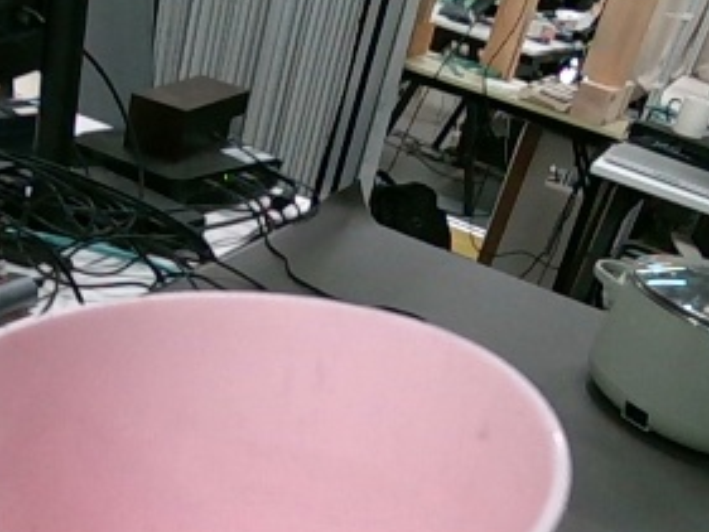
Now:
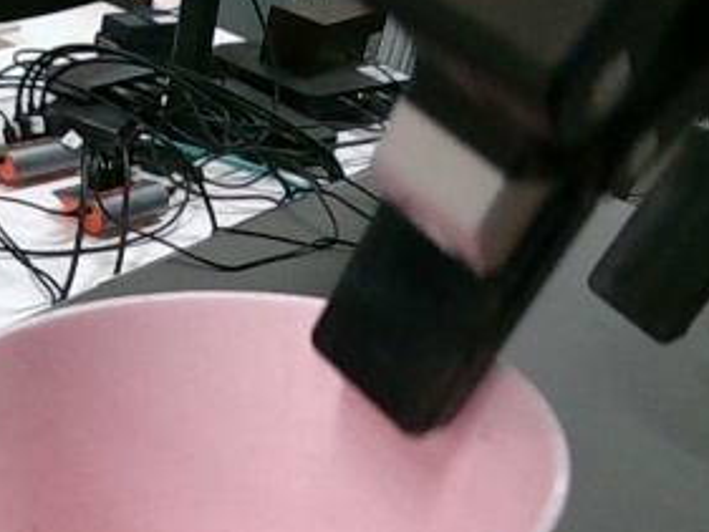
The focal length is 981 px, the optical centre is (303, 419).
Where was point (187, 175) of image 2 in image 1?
[56, 265]
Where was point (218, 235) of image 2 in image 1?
hidden
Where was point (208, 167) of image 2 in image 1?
[76, 256]
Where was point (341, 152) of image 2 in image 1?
[210, 233]
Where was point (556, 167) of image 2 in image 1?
moved
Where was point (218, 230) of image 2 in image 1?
hidden
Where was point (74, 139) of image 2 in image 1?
out of view
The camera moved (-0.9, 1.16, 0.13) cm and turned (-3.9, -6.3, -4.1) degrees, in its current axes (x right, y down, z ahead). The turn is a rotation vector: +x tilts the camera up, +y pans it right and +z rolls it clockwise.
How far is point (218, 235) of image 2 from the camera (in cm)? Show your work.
Match in image 1: hidden, so can't triangulate
Depth by eye ≈ 91.9 cm
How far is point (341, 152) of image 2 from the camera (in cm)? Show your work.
Match in image 1: (210, 233)
Lens distortion: small
With the camera's turn undone = (210, 233) rotated by (3.9, 6.3, 4.1) degrees = (334, 161)
Parallax in y = 161 - 152 = 9 px, too small to triangulate
Depth by eye ≈ 116.1 cm
